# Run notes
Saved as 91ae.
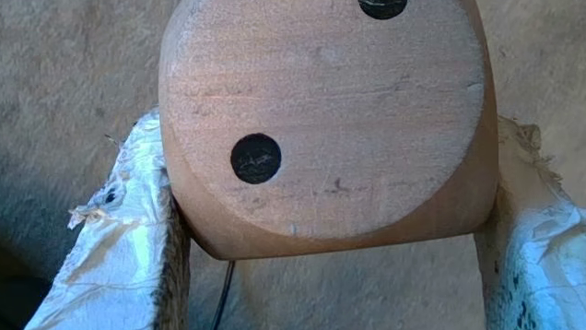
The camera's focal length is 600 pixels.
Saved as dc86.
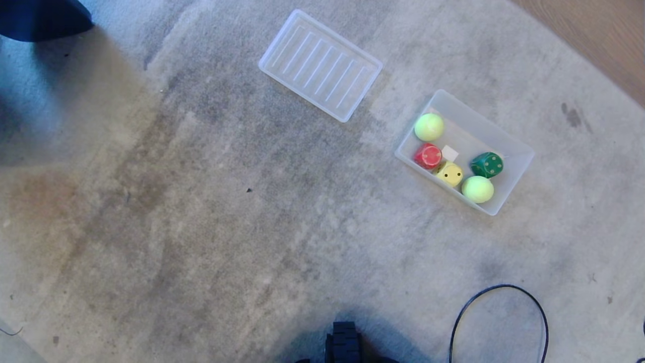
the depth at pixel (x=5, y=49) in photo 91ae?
490 millimeters

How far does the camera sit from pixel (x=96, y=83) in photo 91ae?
498 millimeters

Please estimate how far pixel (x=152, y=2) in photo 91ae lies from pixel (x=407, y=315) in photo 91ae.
362 millimeters

